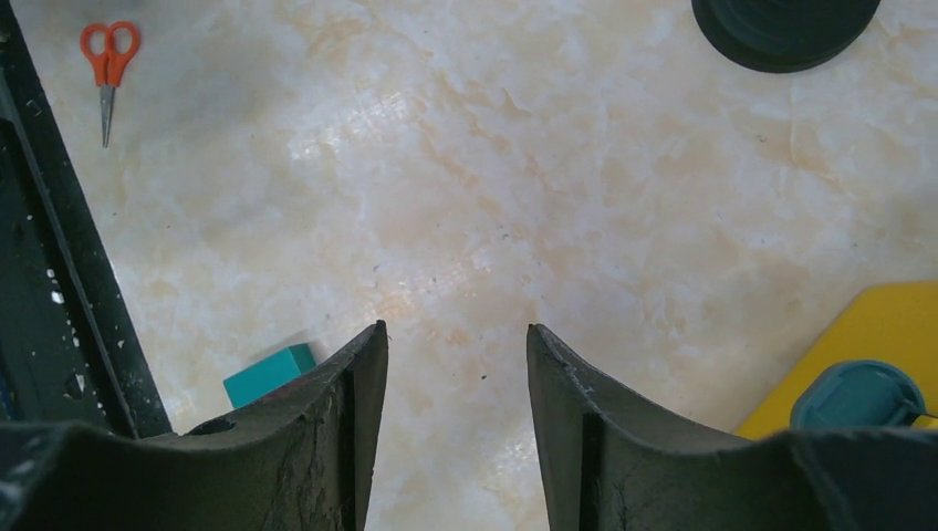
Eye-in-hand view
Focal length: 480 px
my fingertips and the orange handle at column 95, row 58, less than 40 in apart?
Yes.
